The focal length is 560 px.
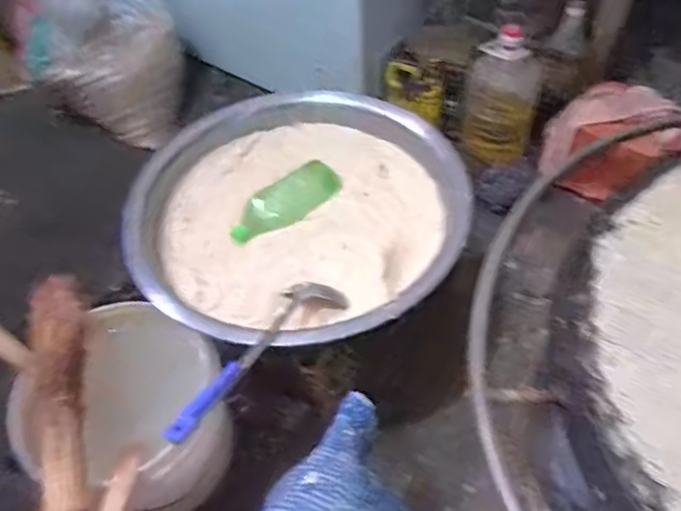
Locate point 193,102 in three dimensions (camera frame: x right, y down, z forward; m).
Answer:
(-0.428, -0.448, 1.633)

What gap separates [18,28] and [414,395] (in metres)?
1.456

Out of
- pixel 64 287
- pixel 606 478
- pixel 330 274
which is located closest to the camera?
pixel 606 478

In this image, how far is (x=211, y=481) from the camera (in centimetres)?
82.8

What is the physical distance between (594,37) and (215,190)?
93.1 cm

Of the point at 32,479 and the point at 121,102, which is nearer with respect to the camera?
the point at 32,479

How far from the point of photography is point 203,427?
0.701 meters

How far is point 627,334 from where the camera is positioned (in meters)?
0.553

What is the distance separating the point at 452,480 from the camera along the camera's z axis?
0.976 m

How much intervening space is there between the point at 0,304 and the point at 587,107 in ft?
5.291

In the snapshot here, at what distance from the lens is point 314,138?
103.3cm

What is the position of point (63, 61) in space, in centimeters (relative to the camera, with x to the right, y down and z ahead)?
(-70.7, -49.5, 142.6)

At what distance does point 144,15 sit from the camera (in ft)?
5.123

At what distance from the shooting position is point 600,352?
1.756 ft

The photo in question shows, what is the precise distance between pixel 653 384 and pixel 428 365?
21.57 inches

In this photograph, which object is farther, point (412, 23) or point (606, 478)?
point (412, 23)

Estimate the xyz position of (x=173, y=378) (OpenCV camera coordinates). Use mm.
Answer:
(-223, 165, 748)

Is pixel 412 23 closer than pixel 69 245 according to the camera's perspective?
Yes

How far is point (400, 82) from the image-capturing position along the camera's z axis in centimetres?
138.2

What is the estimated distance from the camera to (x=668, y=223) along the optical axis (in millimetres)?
626

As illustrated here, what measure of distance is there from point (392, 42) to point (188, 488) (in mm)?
1146

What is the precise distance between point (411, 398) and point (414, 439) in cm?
7.4

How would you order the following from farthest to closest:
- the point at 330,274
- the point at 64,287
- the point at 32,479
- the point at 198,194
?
the point at 198,194, the point at 330,274, the point at 64,287, the point at 32,479
